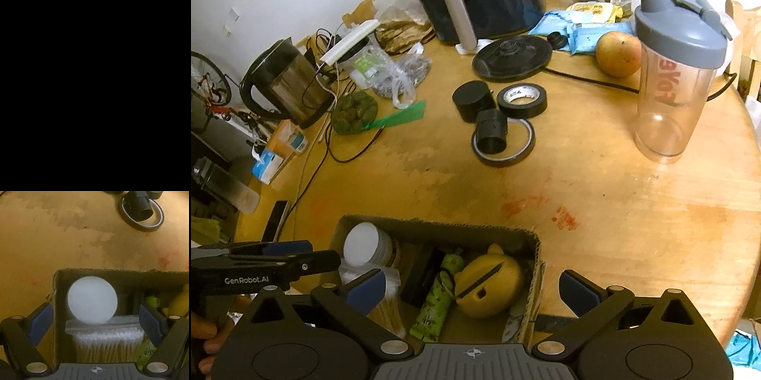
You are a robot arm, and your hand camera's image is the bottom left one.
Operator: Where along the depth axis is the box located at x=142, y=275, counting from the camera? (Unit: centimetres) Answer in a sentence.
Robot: Looking through the camera, the box located at x=142, y=275 is about 22.1 centimetres away.
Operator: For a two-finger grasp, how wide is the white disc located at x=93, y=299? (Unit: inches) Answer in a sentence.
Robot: To grasp the white disc located at x=93, y=299, the gripper must open about 1.9 inches.
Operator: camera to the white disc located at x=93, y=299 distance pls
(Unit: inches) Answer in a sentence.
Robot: In camera coordinates, the white disc located at x=93, y=299 has a depth of 7.6 inches.
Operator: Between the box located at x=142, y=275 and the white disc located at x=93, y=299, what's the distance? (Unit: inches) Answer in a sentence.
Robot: Taking depth into account, the box located at x=142, y=275 and the white disc located at x=93, y=299 are 2.5 inches apart.
